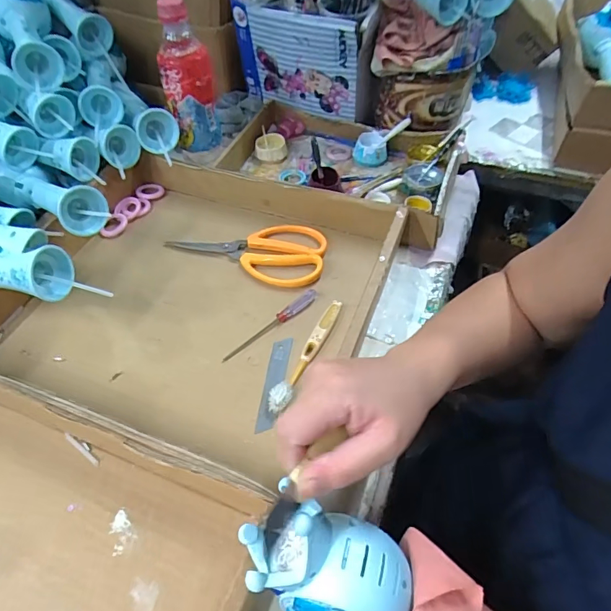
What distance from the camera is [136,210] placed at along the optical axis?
0.560 m

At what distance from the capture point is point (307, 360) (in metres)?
0.410

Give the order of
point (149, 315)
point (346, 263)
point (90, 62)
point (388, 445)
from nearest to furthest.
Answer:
point (388, 445) < point (149, 315) < point (346, 263) < point (90, 62)

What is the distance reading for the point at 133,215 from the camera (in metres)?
0.547

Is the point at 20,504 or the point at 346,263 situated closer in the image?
the point at 20,504

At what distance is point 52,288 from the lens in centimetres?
39.2

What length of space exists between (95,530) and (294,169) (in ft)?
1.614

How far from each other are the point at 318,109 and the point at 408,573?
1.928ft

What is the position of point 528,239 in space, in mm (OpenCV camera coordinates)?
(438, -129, 881)

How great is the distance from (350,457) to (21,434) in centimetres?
30.4

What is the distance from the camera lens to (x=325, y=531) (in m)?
0.249

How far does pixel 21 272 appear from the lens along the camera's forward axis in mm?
365

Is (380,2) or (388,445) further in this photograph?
(380,2)

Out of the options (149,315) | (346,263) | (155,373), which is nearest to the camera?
(155,373)

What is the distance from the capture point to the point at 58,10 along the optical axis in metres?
0.570

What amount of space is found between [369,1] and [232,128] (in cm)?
24.0

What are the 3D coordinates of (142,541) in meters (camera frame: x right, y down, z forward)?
(-0.123, 0.179, 0.317)

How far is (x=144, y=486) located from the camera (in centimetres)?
34.1

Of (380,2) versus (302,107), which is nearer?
(380,2)

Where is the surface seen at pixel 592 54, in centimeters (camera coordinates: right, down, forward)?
(42.6, -37.4, 67.6)

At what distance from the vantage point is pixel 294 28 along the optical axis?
21.35 inches

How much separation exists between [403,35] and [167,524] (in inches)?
23.98

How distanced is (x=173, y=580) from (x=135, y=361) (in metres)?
0.195
